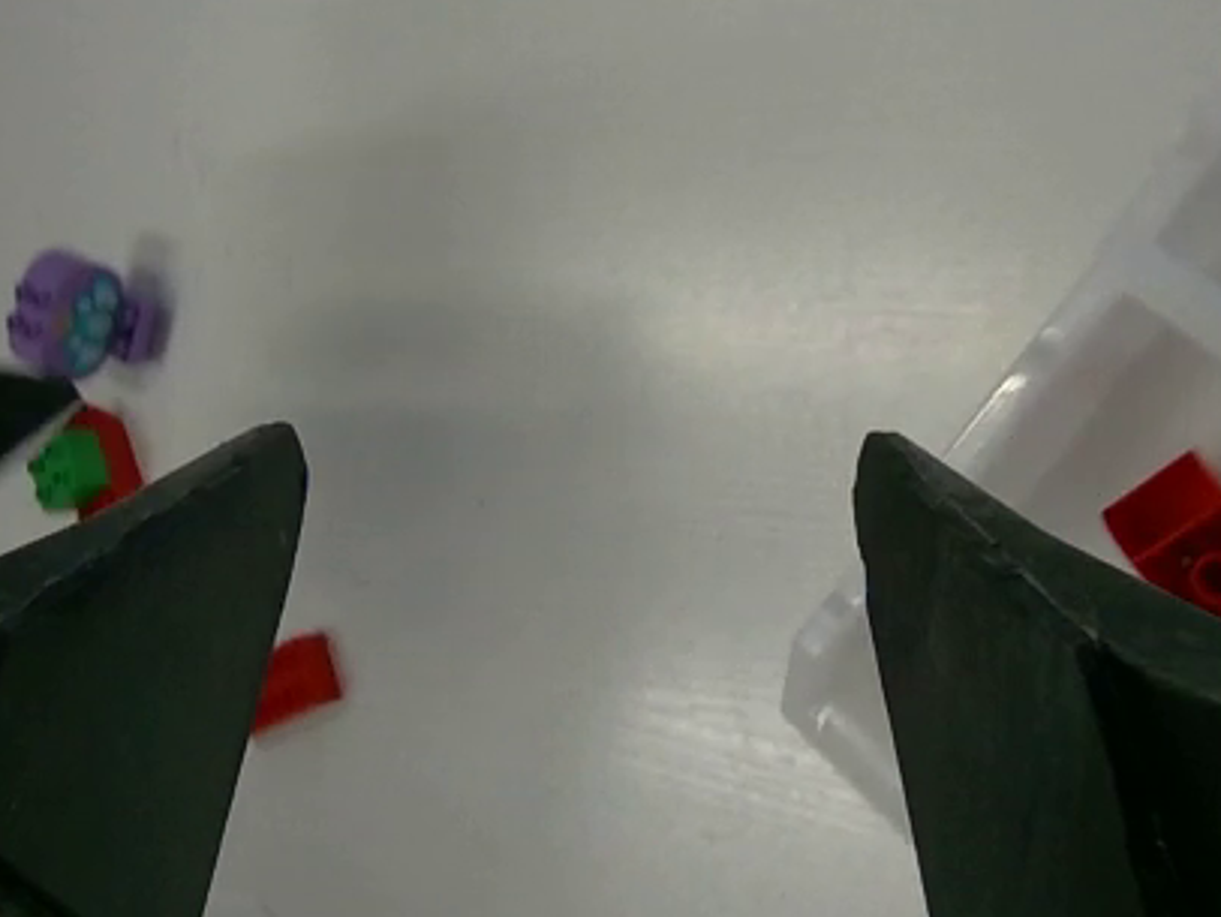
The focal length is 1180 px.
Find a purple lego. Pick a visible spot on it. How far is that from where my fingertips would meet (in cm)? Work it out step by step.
Where the fingertips would meet: pixel (574, 456), depth ≈ 14.9 cm
Purple lego: pixel (73, 317), depth ≈ 57.8 cm
Forward = object depth - fingertip depth = 57.8 - 14.9 = 42.9 cm
Right of the fingertips ≈ -26.2 cm
Down from the fingertips ≈ -1.5 cm
Total distance = √(forward² + right² + down²) = √(42.9² + (-26.2)² + (-1.5)²) = 50.3 cm
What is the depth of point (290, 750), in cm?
53.3
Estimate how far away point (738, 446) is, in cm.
42.8
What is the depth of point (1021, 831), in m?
0.087
